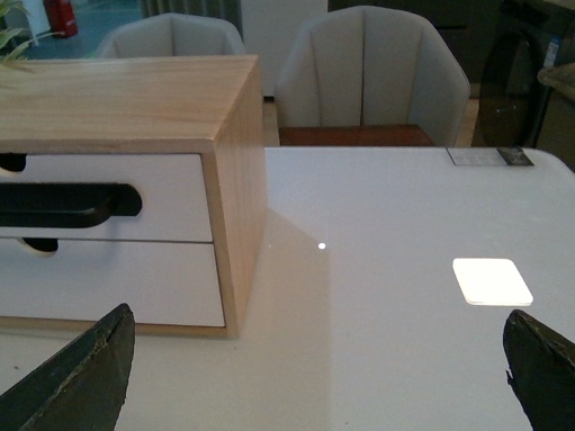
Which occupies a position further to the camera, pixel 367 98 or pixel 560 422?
pixel 367 98

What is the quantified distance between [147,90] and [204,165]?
6.10 inches

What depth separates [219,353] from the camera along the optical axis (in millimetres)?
438

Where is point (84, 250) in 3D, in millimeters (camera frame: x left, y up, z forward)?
(180, -31, 393)

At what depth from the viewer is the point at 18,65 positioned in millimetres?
569

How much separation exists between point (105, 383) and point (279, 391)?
347mm

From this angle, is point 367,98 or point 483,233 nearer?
point 483,233

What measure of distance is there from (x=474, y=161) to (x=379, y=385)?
1.827ft

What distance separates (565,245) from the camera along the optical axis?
599 mm

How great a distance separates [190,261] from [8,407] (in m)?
0.329

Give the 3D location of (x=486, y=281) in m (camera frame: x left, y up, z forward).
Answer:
(-0.239, -0.080, 0.537)

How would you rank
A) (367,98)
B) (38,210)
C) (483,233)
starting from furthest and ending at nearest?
(367,98) > (483,233) > (38,210)

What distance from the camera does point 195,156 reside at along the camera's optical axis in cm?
33.8

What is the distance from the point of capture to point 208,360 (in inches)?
16.95

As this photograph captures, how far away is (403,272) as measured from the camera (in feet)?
1.811

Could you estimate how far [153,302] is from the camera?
1.392ft

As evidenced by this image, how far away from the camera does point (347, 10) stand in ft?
3.651

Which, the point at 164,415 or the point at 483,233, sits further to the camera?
the point at 483,233

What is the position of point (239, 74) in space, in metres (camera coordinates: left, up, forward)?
(0.052, 0.152, 0.486)

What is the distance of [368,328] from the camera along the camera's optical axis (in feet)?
1.549

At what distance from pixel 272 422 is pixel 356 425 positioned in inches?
2.79

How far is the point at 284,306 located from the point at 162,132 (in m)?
0.246

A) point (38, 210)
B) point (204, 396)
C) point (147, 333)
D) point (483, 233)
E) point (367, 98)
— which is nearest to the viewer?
point (38, 210)
